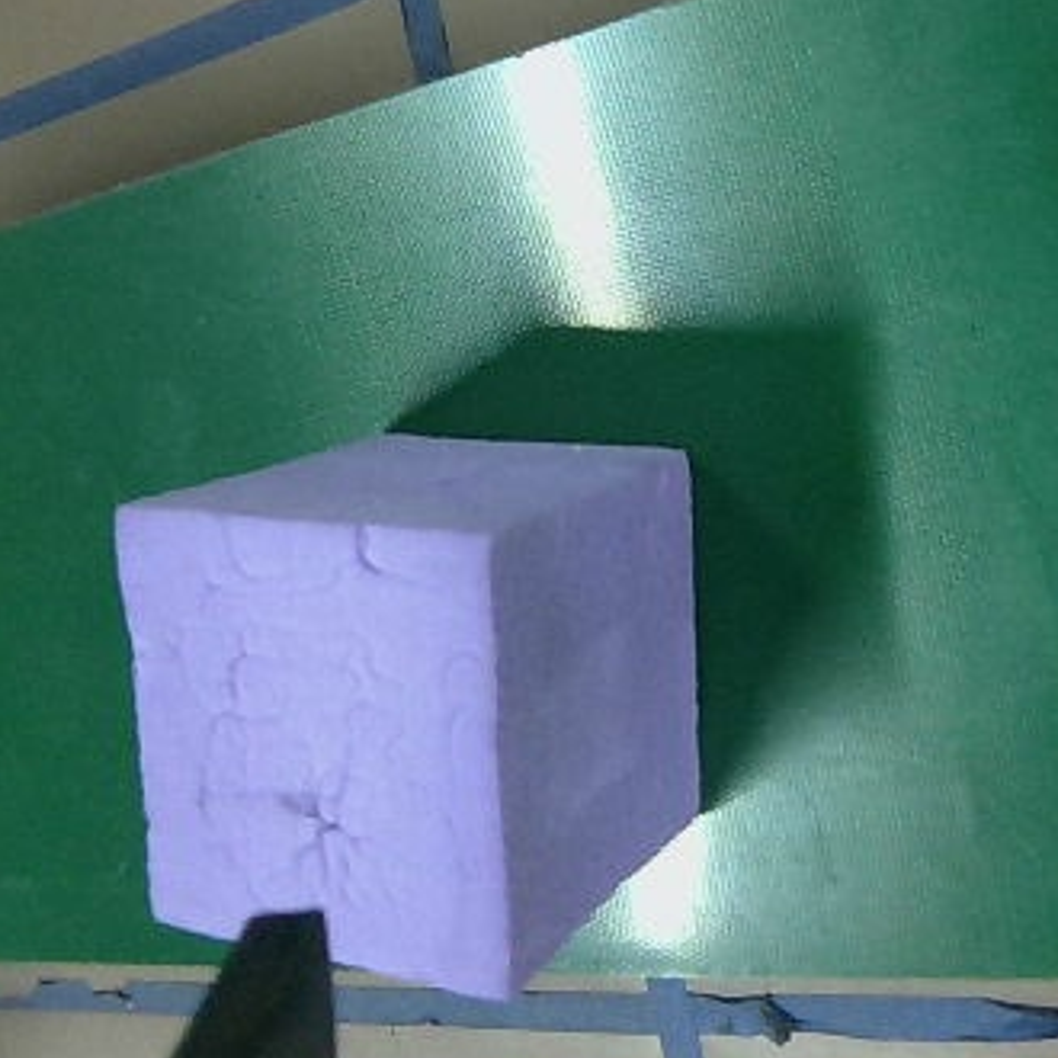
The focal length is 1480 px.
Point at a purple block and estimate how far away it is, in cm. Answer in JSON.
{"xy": [411, 649], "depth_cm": 18.2}
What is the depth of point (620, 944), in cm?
24.6
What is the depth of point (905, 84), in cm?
19.9
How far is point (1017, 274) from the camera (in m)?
0.198
